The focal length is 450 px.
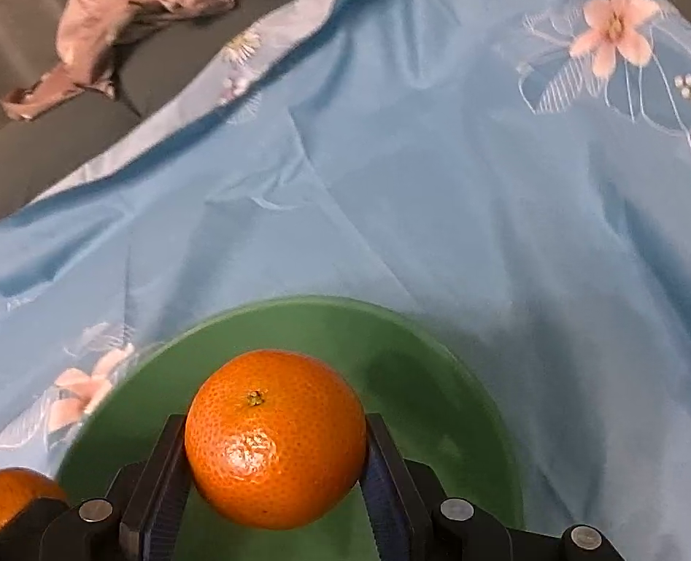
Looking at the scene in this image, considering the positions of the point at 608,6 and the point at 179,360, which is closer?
the point at 179,360

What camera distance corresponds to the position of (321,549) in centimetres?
18.8

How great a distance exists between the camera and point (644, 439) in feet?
0.571

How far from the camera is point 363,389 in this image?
0.215m

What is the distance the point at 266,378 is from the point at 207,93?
0.474 metres

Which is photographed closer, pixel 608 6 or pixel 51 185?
pixel 608 6

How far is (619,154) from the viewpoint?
28.5 centimetres

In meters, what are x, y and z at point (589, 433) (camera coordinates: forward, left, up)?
(0.188, -0.122, -0.071)

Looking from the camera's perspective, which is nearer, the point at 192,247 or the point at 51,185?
the point at 192,247

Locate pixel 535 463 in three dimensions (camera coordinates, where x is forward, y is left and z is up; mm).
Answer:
(189, -93, -84)

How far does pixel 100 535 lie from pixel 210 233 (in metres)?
0.330

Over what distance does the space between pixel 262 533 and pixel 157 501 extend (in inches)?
5.96

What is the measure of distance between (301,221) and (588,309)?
23.9cm

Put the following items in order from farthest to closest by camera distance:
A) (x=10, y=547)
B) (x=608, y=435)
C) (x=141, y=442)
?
(x=141, y=442), (x=608, y=435), (x=10, y=547)

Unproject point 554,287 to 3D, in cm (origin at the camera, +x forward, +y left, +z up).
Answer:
(25.7, -12.9, -0.2)

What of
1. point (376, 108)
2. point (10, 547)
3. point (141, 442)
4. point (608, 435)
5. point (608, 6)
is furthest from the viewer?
point (376, 108)

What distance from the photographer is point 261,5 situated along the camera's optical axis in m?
0.497

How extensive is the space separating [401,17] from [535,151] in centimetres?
25.0

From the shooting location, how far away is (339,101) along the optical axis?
451 millimetres

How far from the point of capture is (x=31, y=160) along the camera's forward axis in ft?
1.579

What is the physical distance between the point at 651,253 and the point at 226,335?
0.258 meters

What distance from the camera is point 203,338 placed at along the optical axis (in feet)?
0.707

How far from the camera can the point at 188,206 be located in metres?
0.464
